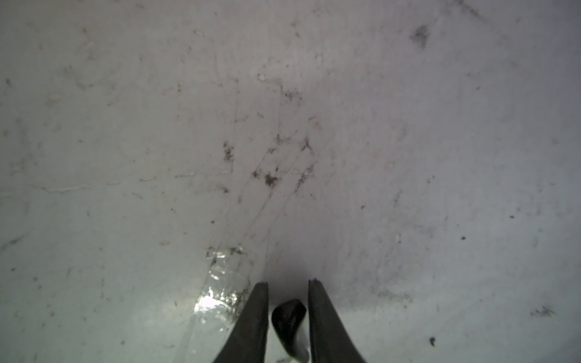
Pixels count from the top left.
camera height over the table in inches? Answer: 3.6 inches
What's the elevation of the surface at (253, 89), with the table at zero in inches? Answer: 0.0 inches
